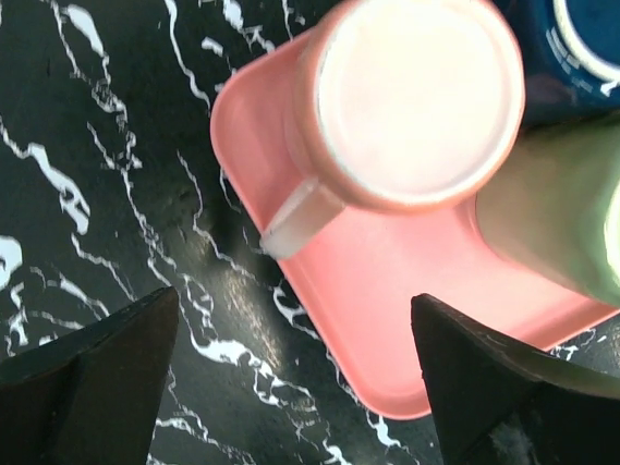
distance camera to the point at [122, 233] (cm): 23.3
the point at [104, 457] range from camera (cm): 9.0
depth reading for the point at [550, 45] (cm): 15.1
